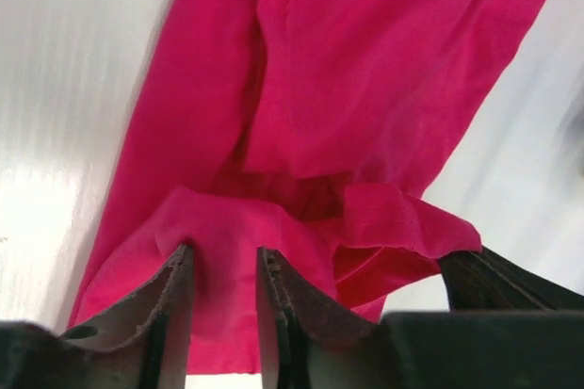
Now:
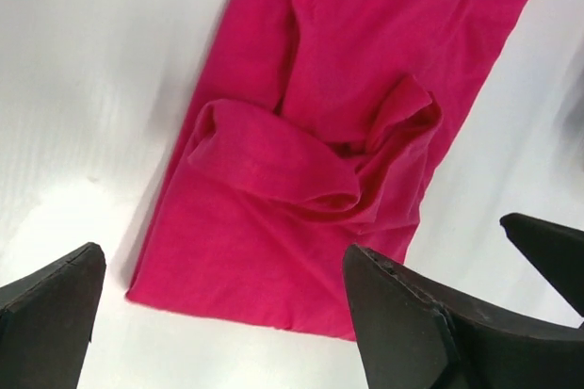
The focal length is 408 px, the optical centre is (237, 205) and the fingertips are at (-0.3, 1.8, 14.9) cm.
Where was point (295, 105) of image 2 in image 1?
[263, 142]
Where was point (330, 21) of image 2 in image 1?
[308, 32]
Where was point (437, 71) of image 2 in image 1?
[437, 81]
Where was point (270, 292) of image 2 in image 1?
[229, 343]
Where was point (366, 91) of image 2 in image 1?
[354, 117]
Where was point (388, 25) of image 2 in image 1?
[383, 36]
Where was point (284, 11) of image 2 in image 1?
[247, 20]
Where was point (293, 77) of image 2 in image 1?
[261, 108]
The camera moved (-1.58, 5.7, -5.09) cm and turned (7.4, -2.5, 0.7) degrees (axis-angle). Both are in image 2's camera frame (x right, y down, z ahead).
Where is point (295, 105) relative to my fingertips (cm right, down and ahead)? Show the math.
Match in image 1: (263, 142)
Lens distortion: small
With the camera's turn undone = (263, 142) rotated by (-7.4, 2.5, -0.7) degrees = (280, 195)
Parallax in y = 195 - 105 = 90 px
Pixels from centre = 195 - 205 = -10 px
Depth = (focal length × move down - pixels from centre × move ahead) / parallax = (408 × 5.7 - (-10) × (-5.09)) / 90 = (2325.6 - 50.9) / 90 = 2274.7 / 90 = 25.3 cm
Right of the camera = (x - centre x) × depth / focal length = (295 - 237) × 25.3 / 408 = 3.6 cm
Down from the camera = (y - centre y) × depth / focal length = (105 - 205) × 25.3 / 408 = -6.2 cm
Offset = (right, down, depth) - fingertips = (3.6, -6.2, 25.3) - (-0.3, 1.8, 14.9) = (3.9, -8.0, 10.4) cm
Between the fingers? no
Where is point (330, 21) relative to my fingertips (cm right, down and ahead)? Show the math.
Match in image 1: (308, 32)
Lens distortion: small
With the camera's turn undone = (308, 32) rotated by (-7.4, 2.5, -0.7) degrees = (321, 89)
Parallax in y = 89 - 21 = 68 px
Pixels from centre = 89 - 205 = -116 px
Depth = (focal length × move down - pixels from centre × move ahead) / parallax = (408 × 5.7 - (-116) × (-5.09)) / 68 = (2325.6 - 590.44) / 68 = 1735.16 / 68 = 25.5 cm
Right of the camera = (x - centre x) × depth / focal length = (330 - 237) × 25.5 / 408 = 5.8 cm
Down from the camera = (y - centre y) × depth / focal length = (21 - 205) × 25.5 / 408 = -11.5 cm
Offset = (right, down, depth) - fingertips = (5.8, -11.5, 25.5) - (-0.3, 1.8, 14.9) = (6.1, -13.3, 10.6) cm
Between the fingers? no
